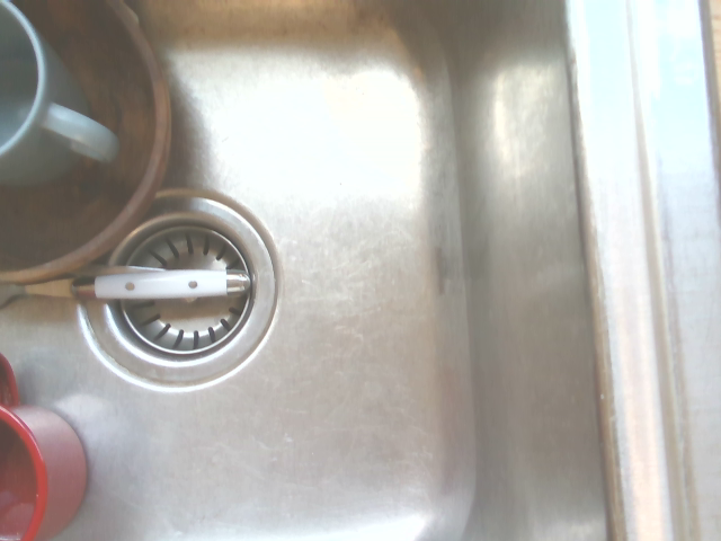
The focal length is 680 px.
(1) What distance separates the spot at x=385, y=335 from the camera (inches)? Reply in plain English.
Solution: The range from the camera to the spot at x=385, y=335 is 15.5 inches.
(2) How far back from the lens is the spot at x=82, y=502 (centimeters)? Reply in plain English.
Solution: Measured from the camera, the spot at x=82, y=502 is 38.5 centimeters away.
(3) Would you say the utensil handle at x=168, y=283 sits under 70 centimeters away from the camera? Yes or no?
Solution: yes
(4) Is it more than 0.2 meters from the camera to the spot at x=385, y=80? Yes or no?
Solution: yes
